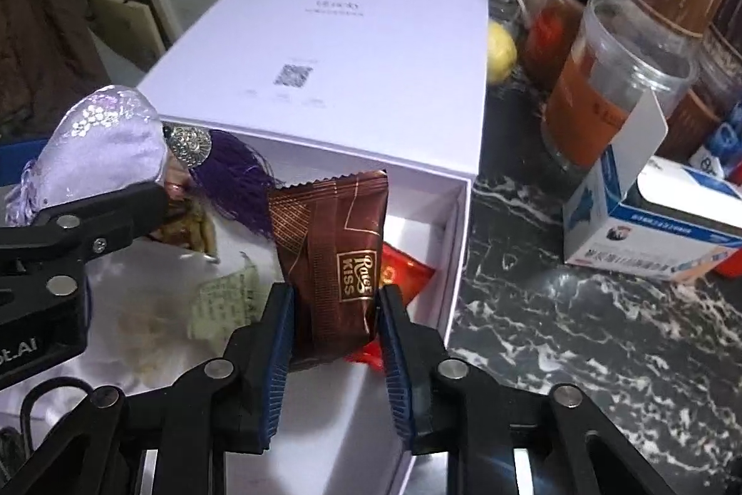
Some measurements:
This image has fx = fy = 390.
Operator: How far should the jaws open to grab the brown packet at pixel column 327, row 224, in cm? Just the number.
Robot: 3.1
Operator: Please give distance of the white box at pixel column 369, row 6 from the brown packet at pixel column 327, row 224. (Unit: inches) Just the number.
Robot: 8.1
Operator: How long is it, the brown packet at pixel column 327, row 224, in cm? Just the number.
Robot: 5.6
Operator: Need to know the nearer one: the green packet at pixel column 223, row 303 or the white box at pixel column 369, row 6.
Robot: green packet
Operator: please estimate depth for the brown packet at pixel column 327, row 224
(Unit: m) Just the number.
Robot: 0.121
